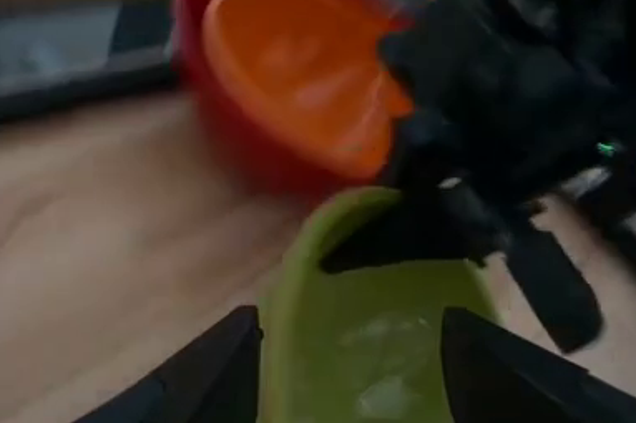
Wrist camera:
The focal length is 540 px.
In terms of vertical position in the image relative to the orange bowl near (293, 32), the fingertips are further down.
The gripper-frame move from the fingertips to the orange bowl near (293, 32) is 0.030 meters to the left, 0.069 meters up and 0.429 meters forward.
